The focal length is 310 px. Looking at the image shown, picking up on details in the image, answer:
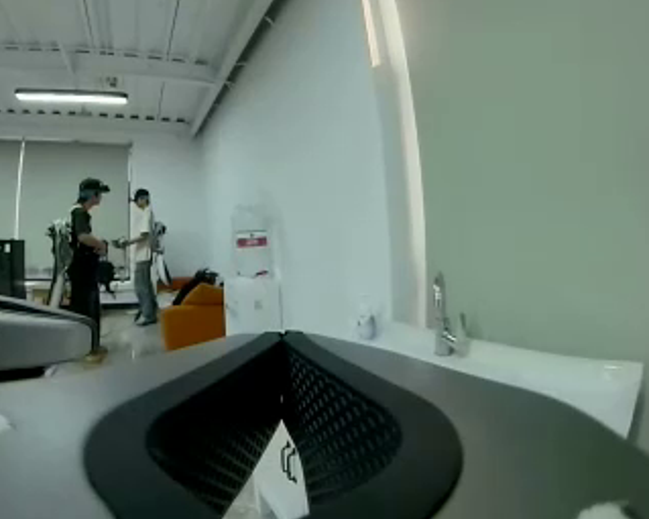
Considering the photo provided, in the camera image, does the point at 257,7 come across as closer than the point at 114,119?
Yes

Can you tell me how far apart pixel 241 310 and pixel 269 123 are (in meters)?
1.271

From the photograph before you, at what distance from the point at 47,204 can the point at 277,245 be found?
3720 millimetres

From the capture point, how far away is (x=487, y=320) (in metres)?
1.014

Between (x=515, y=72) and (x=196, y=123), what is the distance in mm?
3945

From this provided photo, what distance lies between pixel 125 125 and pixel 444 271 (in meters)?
4.456

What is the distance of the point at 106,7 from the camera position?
1.466 metres

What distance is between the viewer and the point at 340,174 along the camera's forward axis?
1.339m

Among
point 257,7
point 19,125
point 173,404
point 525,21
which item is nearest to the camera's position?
point 173,404

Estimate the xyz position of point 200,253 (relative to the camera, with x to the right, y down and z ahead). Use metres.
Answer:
(-1.732, -0.041, 4.135)

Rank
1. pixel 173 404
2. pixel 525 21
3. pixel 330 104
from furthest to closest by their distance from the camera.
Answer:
pixel 330 104 > pixel 525 21 > pixel 173 404

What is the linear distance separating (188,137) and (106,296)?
105.56 inches

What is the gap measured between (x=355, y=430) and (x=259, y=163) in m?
2.259

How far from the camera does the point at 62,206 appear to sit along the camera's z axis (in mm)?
3325

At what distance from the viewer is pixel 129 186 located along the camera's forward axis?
12.144 ft

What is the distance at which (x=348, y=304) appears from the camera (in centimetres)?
138.0

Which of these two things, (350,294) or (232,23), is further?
(232,23)

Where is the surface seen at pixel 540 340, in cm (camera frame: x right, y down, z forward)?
(64.7, 27.0, 86.5)

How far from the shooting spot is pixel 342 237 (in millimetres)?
1375

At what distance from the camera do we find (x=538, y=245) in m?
0.842

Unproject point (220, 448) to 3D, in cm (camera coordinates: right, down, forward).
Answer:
(-2.6, 5.2, 7.8)

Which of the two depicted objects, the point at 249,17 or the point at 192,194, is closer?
the point at 249,17

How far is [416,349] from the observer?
39.05 inches
